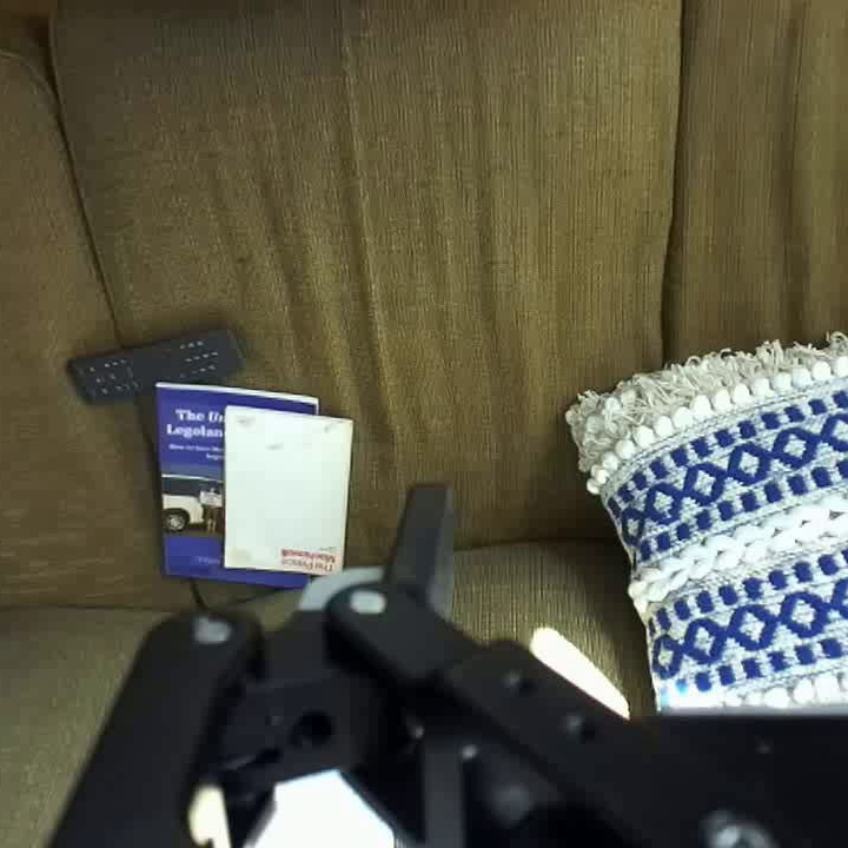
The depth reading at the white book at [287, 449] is 87.9 cm.
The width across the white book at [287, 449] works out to 12.4 cm.
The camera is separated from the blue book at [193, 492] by 89.9 cm.
